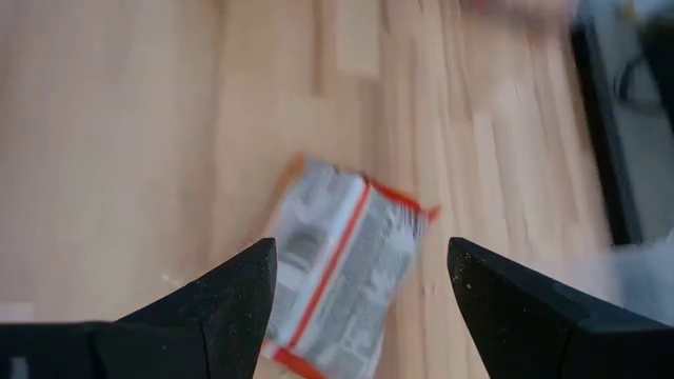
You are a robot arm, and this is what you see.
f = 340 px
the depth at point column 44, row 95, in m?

0.223 m

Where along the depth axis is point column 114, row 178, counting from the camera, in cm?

22.4 cm

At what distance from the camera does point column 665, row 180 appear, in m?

0.364 m

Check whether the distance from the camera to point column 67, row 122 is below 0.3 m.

yes

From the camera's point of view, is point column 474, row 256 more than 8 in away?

no

